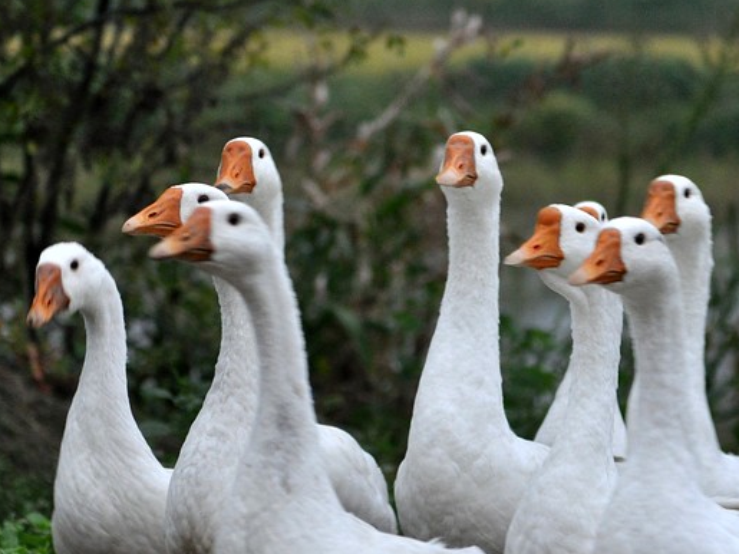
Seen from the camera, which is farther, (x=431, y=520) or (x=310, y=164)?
(x=310, y=164)

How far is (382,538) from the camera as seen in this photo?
810cm

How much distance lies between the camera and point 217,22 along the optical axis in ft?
52.0

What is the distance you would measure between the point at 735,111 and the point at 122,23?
852 inches

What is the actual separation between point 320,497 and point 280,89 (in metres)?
9.21

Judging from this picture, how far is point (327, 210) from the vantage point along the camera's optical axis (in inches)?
673

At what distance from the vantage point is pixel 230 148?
9915 millimetres

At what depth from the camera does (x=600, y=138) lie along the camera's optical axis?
1373 inches

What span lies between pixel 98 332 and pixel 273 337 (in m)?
1.63

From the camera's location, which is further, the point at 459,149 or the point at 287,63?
the point at 287,63

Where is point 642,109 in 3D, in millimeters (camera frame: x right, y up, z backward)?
(1502, 921, -18917)

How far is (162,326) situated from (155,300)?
0.18m

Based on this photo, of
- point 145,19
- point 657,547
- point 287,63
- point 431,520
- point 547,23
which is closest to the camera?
point 657,547

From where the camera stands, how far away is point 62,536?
30.3 feet

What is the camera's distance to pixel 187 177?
608 inches

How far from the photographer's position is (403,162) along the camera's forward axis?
1721cm

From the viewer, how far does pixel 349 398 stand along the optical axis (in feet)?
53.0

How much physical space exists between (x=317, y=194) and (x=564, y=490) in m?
8.07

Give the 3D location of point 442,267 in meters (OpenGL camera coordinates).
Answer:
(0.38, 0.05, -18.01)

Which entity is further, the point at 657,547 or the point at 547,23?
the point at 547,23

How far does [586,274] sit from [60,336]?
796cm

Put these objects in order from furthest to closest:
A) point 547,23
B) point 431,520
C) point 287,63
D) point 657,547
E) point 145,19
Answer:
point 547,23
point 287,63
point 145,19
point 431,520
point 657,547

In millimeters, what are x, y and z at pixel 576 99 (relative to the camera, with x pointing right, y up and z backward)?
(2265, 1943, -37655)
